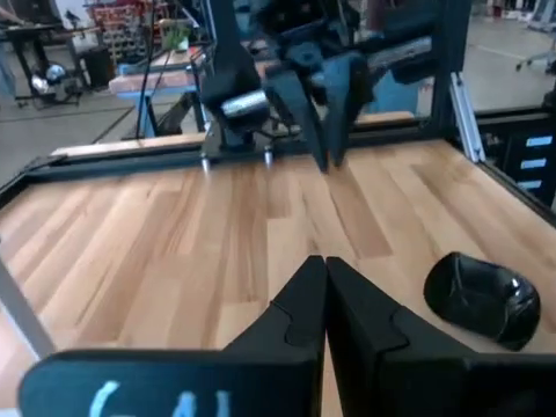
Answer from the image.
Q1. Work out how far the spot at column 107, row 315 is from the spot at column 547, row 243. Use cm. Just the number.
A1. 44.8

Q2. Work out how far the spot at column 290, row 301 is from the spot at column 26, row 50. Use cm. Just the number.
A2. 603.4

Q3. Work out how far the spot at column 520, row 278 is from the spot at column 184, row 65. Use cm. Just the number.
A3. 169.2

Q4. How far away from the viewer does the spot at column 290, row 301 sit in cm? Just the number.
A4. 7.5

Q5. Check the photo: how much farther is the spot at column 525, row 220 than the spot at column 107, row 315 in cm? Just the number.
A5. 5.5

